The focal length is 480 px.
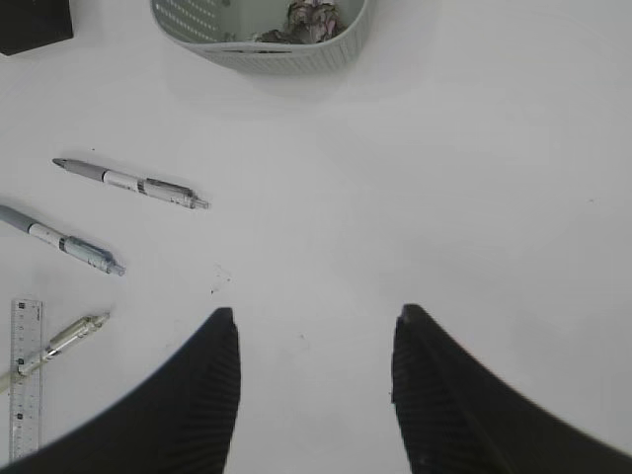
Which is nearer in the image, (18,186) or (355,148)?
(355,148)

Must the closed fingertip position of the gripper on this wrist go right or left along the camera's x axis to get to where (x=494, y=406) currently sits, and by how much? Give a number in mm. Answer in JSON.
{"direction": "right", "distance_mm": 28}

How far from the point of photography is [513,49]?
0.370m

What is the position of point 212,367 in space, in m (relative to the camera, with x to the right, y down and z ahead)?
(-0.020, 0.028, 0.092)

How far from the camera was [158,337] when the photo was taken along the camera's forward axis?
1.378 feet

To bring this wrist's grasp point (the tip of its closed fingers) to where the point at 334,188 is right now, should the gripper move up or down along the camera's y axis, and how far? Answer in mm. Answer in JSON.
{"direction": "up", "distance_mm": 50}

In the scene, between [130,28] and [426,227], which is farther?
[130,28]

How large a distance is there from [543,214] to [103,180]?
1.185 ft

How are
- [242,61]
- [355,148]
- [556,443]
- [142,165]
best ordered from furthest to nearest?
[142,165]
[355,148]
[242,61]
[556,443]

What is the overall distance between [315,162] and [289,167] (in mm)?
22

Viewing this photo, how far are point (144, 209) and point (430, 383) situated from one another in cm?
38.0

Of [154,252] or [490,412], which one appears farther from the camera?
[154,252]

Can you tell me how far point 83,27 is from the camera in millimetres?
446

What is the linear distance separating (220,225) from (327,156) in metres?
0.108

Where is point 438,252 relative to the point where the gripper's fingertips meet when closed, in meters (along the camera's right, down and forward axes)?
(0.095, 0.001, 0.255)

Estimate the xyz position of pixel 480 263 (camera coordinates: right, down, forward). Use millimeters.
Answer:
(124, 34, 370)

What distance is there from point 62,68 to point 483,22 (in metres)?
0.368

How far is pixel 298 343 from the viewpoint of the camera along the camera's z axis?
396mm

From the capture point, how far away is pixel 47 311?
0.441m

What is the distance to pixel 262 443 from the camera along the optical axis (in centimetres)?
39.9

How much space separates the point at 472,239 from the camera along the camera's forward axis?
372mm

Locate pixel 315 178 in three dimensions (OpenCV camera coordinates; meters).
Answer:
(-0.002, -0.033, 0.397)

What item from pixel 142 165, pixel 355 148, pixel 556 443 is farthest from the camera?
pixel 142 165

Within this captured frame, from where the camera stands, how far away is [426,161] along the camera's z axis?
38.1 centimetres

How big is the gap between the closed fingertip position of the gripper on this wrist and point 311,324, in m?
0.280

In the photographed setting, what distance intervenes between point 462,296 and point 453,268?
2.3cm

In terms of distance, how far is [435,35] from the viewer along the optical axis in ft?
1.254
